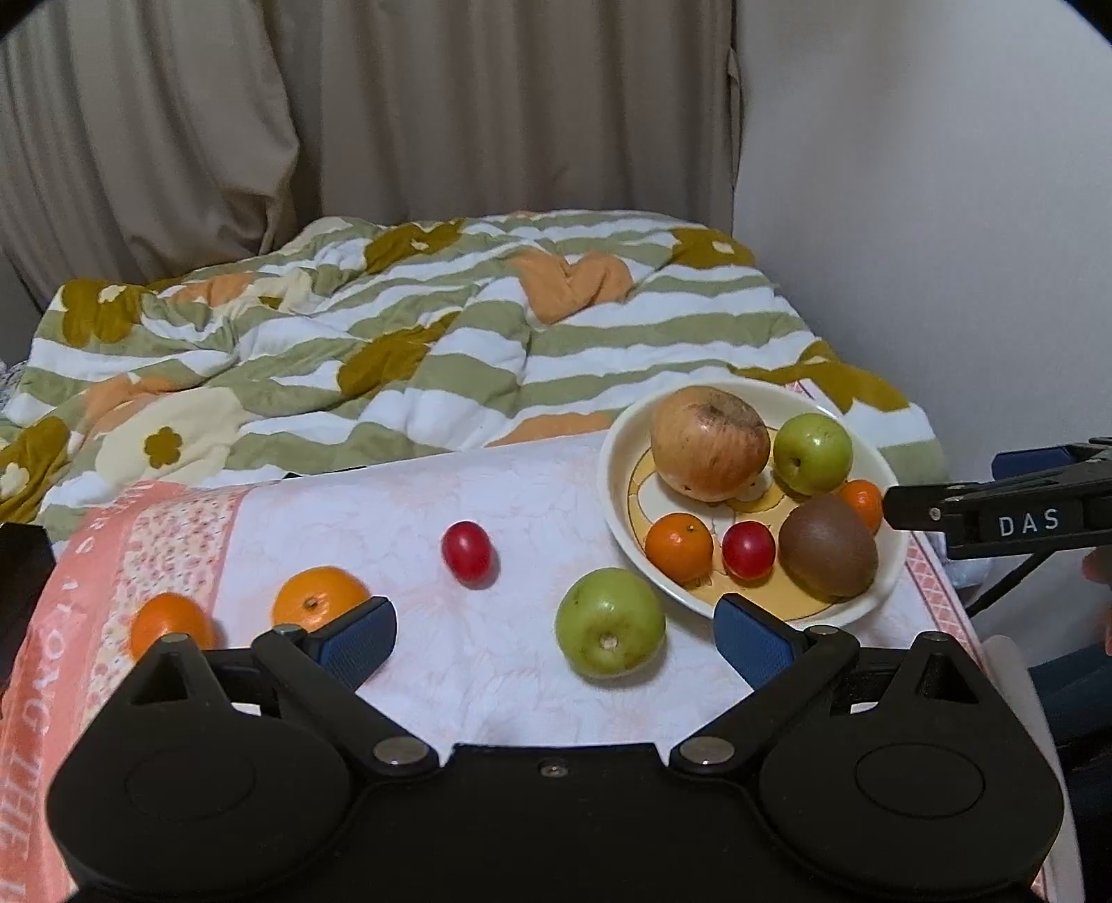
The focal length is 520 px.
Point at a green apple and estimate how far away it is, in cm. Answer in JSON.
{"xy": [610, 622], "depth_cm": 22.9}
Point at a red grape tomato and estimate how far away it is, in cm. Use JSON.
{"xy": [468, 551], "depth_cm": 28.2}
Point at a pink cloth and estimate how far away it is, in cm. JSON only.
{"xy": [390, 515], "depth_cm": 32.7}
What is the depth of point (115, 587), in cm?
28.1
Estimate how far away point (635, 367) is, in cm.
72.3
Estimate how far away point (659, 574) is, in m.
0.254
